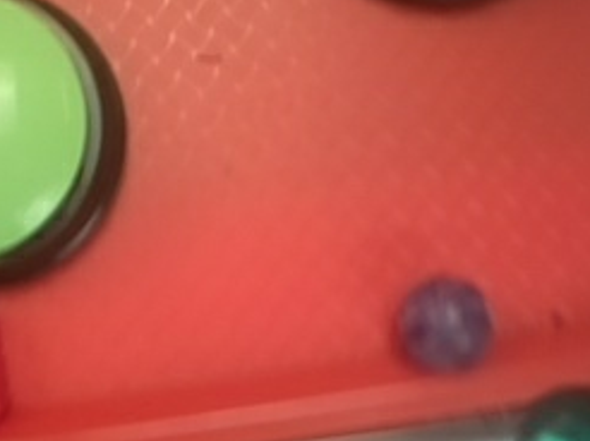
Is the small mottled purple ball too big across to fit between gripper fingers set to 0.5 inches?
yes
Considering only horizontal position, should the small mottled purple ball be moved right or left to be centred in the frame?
left
